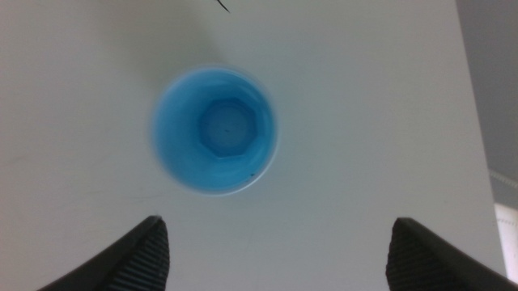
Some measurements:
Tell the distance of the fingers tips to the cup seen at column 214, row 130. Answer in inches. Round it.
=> 7 in.
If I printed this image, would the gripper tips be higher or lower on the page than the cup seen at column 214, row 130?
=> Lower.
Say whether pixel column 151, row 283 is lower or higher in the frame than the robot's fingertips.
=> Lower.
